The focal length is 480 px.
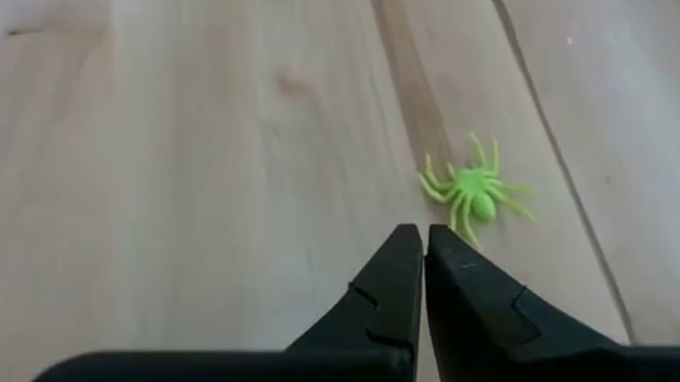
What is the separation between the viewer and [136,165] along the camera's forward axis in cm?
14.7

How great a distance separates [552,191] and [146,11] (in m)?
0.146

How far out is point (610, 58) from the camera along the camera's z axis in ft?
0.520

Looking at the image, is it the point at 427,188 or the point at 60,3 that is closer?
the point at 427,188

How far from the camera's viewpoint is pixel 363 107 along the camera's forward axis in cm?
15.3

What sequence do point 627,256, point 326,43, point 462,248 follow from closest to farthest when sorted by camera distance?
1. point 462,248
2. point 627,256
3. point 326,43

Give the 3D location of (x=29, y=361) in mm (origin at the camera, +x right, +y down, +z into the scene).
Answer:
(-75, 42, 127)

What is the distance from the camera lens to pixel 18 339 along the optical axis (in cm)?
12.9

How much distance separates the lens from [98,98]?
0.511ft

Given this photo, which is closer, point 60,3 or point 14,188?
point 14,188

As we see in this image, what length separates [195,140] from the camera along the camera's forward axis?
149 mm

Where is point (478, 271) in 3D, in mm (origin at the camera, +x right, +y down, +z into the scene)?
(24, 14, 81)

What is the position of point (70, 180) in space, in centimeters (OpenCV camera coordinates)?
(-7.6, -0.3, 14.5)

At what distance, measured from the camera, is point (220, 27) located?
0.166 meters

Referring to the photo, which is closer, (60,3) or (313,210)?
(313,210)

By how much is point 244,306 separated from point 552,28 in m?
0.137

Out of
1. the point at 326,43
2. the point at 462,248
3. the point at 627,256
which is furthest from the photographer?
the point at 326,43

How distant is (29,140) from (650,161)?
18.9cm

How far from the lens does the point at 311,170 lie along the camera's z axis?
14.5 cm

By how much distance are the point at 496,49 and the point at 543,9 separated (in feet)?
0.091

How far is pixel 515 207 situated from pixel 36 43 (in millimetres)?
160

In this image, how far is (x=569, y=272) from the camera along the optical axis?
0.131 m

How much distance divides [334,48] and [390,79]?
0.022m
